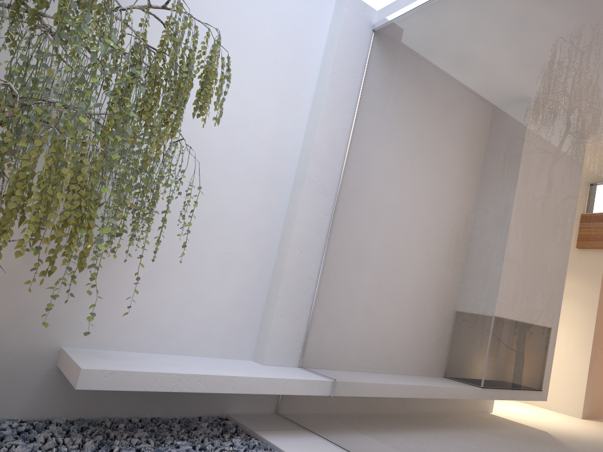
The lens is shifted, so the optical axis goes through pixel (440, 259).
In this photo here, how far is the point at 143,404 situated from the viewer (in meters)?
3.20

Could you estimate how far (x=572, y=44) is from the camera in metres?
2.58

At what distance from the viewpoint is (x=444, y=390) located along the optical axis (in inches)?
105

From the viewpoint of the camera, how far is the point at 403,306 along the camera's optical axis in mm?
3060

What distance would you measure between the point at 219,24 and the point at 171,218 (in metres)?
1.39

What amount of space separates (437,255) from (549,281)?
0.81 m

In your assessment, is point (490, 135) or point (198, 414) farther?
point (198, 414)

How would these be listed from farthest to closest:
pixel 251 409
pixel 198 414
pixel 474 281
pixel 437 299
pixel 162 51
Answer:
pixel 251 409
pixel 198 414
pixel 437 299
pixel 474 281
pixel 162 51

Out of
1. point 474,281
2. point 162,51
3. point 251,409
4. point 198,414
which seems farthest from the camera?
point 251,409

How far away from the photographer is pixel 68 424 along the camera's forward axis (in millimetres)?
2850

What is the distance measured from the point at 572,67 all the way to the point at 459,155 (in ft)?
2.66

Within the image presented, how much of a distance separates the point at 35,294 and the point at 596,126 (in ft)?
10.4

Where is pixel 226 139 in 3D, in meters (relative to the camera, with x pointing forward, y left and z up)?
(3.50, 1.53, 0.85)

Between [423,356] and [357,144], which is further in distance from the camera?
[357,144]

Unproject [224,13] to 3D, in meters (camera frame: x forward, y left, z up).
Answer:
(3.46, 1.55, 1.72)

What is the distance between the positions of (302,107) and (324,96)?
21cm

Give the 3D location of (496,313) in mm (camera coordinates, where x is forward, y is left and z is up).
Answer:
(2532, -288, -279)

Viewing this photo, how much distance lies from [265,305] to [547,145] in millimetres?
2386

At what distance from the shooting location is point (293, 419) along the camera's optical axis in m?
3.65

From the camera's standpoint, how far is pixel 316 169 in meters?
3.79

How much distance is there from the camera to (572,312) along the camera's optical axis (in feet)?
7.31

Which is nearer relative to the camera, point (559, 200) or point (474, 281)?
point (559, 200)

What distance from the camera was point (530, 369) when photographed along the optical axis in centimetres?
231
